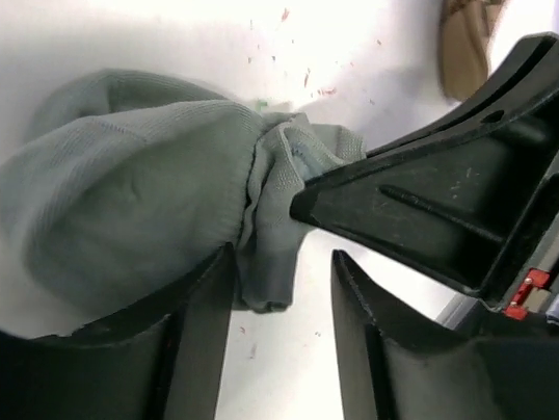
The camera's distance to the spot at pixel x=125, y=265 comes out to 12.7 centimetres.
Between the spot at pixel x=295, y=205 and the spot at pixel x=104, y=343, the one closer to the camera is the spot at pixel x=104, y=343.
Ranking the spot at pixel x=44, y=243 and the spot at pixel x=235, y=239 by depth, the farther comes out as the spot at pixel x=235, y=239.
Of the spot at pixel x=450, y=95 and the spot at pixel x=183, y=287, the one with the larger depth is the spot at pixel x=450, y=95.
